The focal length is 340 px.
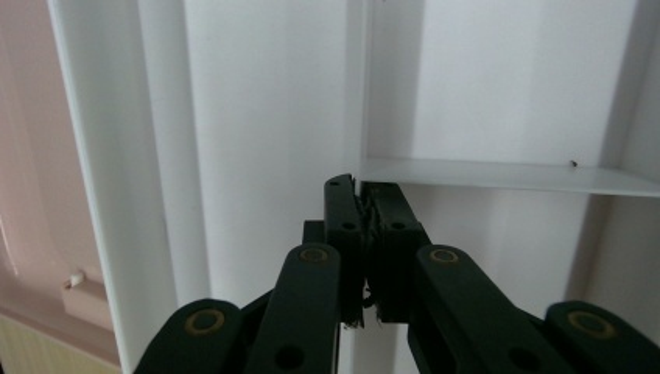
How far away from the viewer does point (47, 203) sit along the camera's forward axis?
196 mm

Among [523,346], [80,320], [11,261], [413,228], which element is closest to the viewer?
[523,346]

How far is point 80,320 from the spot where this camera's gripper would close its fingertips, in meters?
0.182

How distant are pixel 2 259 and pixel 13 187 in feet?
0.166

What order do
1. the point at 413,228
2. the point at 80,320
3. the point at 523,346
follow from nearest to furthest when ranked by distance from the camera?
the point at 523,346 → the point at 413,228 → the point at 80,320

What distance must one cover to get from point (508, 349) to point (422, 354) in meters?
0.025

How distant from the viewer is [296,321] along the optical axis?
55mm

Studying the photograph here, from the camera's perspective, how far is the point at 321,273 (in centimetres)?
6.8

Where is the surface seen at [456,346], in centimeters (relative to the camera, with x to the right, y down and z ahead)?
(2.0, 2.5, 5.3)

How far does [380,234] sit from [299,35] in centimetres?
10.0

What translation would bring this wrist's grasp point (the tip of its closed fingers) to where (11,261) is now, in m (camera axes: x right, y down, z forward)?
(-0.213, 0.040, 0.101)

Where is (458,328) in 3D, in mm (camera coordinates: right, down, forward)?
(20, 22, 52)

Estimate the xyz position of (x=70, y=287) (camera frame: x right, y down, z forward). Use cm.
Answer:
(-15.0, 5.8, 19.4)

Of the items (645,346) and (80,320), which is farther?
(80,320)

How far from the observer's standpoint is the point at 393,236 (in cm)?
7.7

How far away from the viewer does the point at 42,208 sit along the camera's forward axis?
0.650 ft

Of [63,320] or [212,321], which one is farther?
[63,320]

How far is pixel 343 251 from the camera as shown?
81 mm

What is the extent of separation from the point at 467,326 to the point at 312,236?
4.5 cm

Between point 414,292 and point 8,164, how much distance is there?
244mm

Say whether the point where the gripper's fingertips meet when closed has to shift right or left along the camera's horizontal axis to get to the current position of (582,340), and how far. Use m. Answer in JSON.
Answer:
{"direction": "right", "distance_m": 0.028}

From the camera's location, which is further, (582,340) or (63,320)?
(63,320)

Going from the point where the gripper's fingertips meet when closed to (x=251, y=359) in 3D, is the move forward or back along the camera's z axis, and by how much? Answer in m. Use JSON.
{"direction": "back", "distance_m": 0.066}

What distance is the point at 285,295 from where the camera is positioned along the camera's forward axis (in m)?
0.061

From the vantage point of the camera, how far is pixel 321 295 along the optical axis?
6.1cm

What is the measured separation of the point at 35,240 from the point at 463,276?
25.2 cm

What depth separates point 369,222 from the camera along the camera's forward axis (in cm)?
8.9
